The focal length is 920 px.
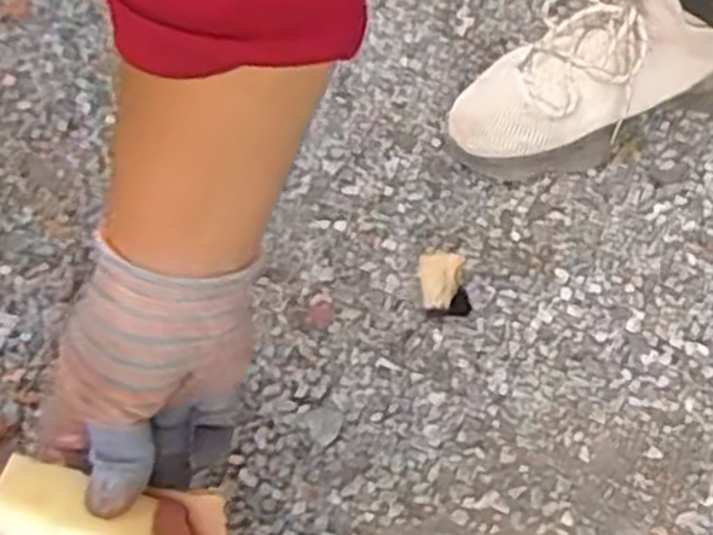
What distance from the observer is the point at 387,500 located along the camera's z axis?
536 mm

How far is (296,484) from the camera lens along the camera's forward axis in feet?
1.813

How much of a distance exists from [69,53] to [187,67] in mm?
482

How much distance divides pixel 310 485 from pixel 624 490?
183mm

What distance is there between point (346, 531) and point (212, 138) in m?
0.255

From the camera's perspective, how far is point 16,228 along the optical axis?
69.8cm

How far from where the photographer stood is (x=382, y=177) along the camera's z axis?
68.9cm

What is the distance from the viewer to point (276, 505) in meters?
0.546

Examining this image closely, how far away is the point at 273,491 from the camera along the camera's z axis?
552mm

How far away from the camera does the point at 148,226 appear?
0.399 m

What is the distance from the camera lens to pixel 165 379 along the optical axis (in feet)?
1.416

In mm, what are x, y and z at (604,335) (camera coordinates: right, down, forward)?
(161, 44, 576)

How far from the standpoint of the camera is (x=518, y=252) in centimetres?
62.8

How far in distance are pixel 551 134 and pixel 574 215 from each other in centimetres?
5.9

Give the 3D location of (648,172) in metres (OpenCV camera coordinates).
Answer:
(0.214, -0.070, 0.648)

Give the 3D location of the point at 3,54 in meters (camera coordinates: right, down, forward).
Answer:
(-0.250, -0.156, 0.794)
